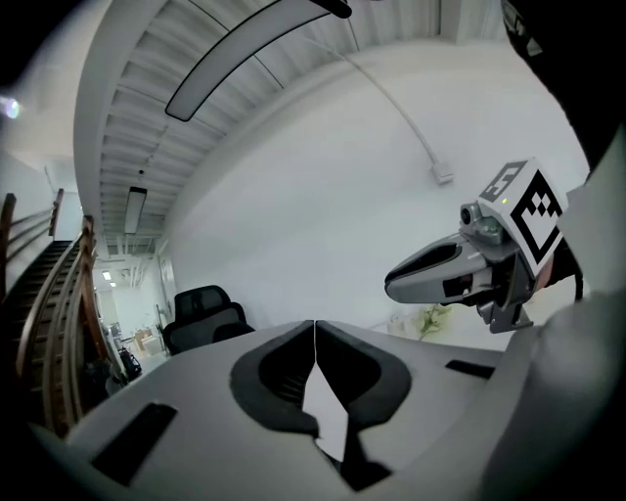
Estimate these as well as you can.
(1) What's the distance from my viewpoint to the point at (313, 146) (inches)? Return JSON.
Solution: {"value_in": 30.1}
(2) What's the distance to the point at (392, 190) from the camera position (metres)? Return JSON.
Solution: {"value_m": 0.615}
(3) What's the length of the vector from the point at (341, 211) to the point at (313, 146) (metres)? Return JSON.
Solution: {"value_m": 0.447}
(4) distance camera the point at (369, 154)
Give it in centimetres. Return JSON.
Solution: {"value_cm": 64.3}
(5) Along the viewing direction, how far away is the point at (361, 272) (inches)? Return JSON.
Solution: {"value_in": 27.5}
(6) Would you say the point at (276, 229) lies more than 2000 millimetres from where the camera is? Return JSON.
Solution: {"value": false}
